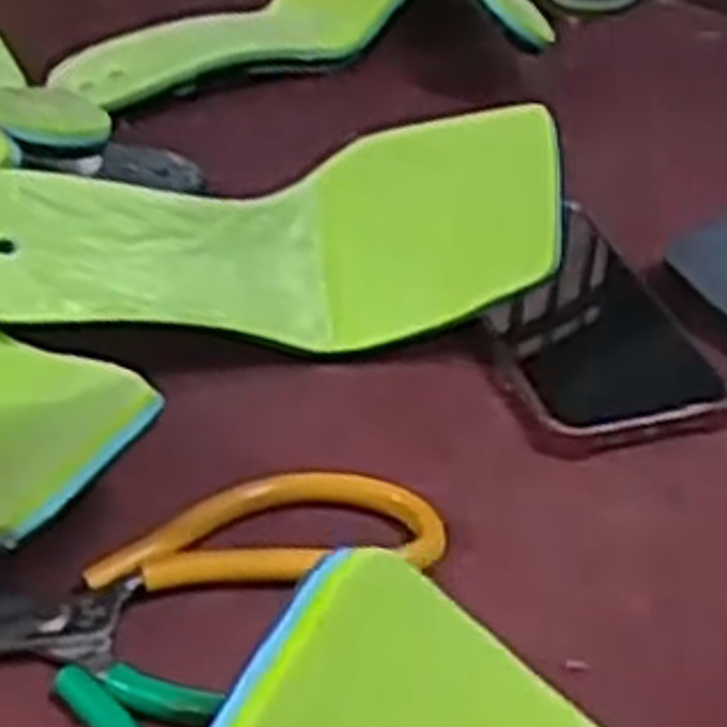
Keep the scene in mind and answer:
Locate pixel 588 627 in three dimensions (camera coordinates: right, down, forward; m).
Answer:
(0.068, 0.080, 0.428)

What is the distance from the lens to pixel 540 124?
21.10 inches

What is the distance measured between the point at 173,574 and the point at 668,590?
154 millimetres

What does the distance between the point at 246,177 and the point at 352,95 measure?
0.074 meters

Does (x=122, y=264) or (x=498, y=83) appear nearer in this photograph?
(x=122, y=264)

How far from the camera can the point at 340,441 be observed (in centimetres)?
49.7

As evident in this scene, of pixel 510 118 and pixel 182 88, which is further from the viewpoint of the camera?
pixel 182 88

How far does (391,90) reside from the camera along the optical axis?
74.2 cm

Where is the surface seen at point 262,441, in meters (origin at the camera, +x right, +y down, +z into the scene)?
(-0.034, 0.027, 0.494)

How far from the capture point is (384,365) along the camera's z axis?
0.537 meters

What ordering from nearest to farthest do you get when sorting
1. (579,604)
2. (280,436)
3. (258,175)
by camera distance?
(579,604)
(280,436)
(258,175)

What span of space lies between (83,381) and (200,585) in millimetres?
79

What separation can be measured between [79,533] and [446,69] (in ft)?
1.253

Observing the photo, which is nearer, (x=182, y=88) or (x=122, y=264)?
(x=122, y=264)

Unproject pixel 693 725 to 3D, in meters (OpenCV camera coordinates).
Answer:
(0.094, 0.103, 0.401)

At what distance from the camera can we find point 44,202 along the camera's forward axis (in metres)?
0.512

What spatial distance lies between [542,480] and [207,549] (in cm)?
11.9

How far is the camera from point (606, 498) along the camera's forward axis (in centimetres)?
48.0

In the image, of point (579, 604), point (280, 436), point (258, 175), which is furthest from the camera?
point (258, 175)

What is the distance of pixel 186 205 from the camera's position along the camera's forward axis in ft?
1.717

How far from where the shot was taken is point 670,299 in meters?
0.557

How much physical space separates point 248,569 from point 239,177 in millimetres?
307

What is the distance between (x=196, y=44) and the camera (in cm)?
73.1
